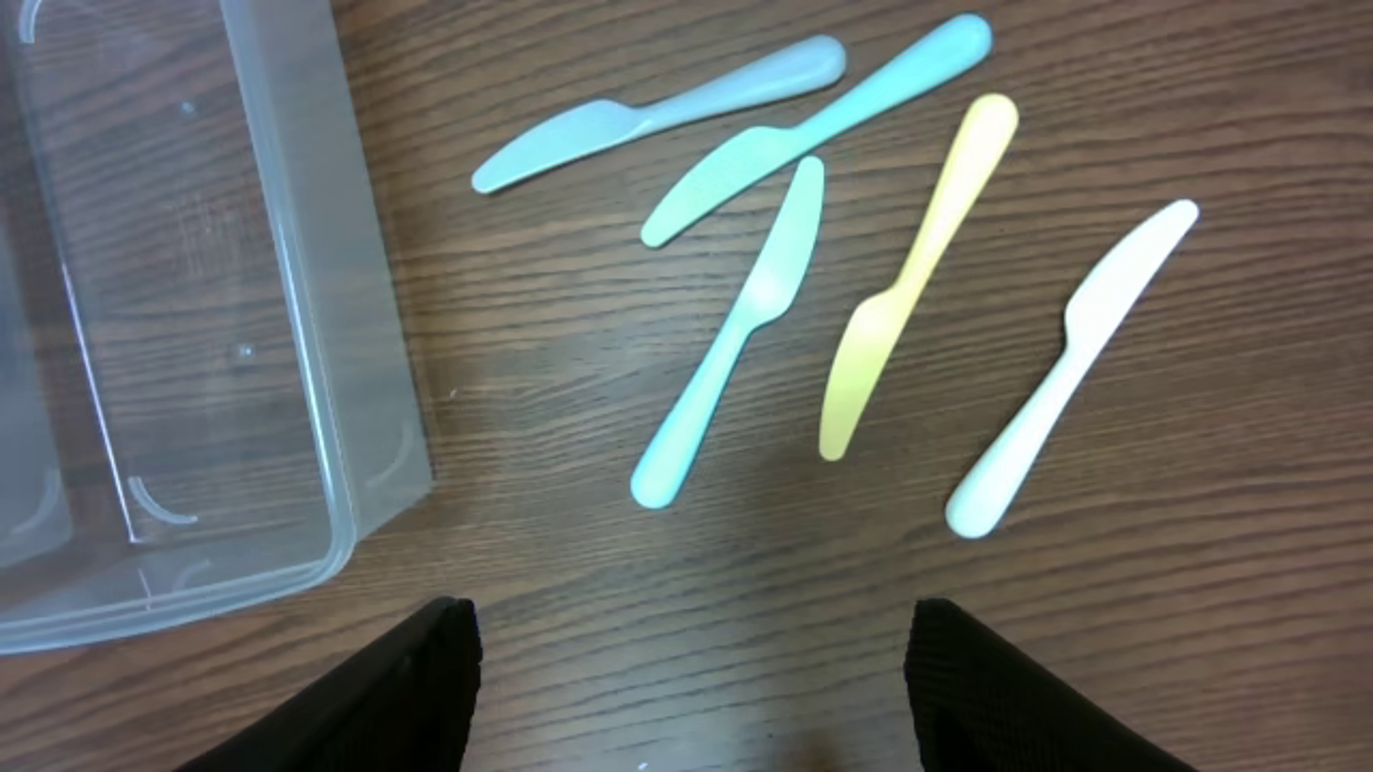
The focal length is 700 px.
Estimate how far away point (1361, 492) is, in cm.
30.0
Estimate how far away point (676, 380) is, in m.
0.321
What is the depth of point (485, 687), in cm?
33.6
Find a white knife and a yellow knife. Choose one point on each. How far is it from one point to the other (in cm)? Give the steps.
White knife: pixel (1118, 279), depth ≈ 29.9 cm
Yellow knife: pixel (880, 318), depth ≈ 30.6 cm
Gap across the image ≈ 10.3 cm
Depth gap = 30.6 - 29.9 = 0.7 cm
Total distance = √(gap across the image² + depth gap²) = √(10.3² + 0.7²) = 10.3 cm
